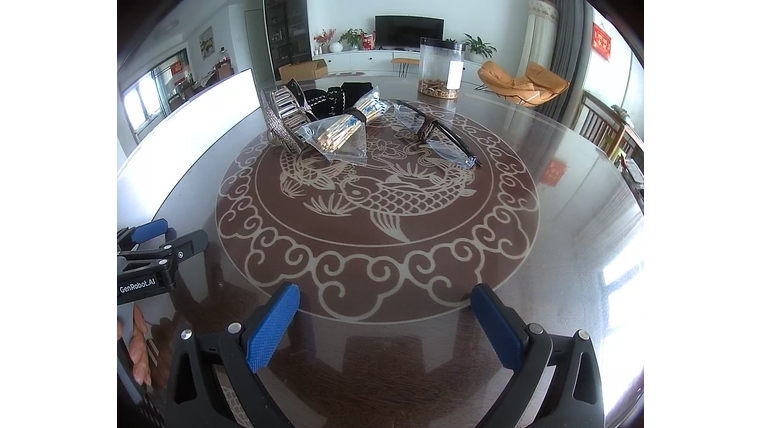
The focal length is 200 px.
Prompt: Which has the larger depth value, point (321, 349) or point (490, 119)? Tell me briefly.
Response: I'd go with point (490, 119).

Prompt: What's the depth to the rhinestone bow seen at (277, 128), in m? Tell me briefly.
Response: Roughly 0.172 m from the viewpoint.

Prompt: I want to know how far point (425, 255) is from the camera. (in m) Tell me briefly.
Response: Around 0.131 m.

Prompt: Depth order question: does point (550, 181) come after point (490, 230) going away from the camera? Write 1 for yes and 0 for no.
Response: 1

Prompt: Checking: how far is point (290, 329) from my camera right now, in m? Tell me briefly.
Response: Somewhere near 0.101 m.

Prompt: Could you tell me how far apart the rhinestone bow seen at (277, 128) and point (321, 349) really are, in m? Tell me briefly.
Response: Around 0.202 m.

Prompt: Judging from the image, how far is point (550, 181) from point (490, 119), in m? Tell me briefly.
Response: Looks like 0.153 m.

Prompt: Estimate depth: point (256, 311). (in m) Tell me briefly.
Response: It's 0.075 m away.

